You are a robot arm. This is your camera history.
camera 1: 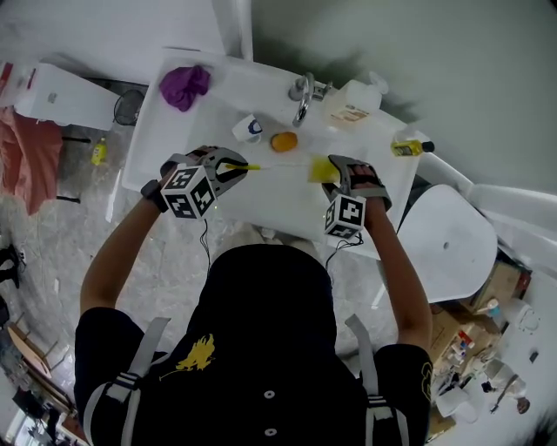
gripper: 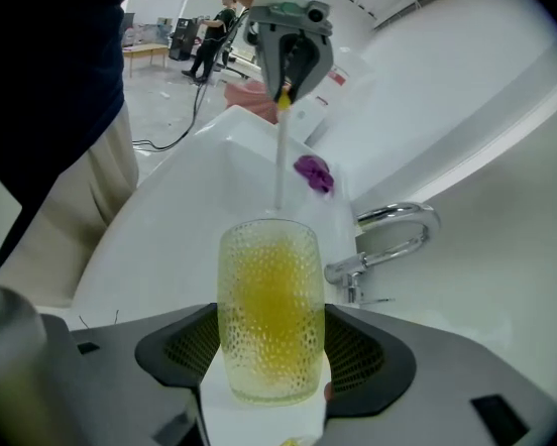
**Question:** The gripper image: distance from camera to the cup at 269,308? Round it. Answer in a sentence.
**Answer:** Looking through the camera, the cup at 269,308 is about 7cm away.

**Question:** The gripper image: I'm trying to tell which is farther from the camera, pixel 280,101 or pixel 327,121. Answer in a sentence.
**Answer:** Comparing pixel 327,121 and pixel 280,101, the more distant object is pixel 327,121.

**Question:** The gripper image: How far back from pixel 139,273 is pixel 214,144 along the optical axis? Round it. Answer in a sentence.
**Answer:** Pixel 214,144 is farther from the camera than pixel 139,273 by 20cm.

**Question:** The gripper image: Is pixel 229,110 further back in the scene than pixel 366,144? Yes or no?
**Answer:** no

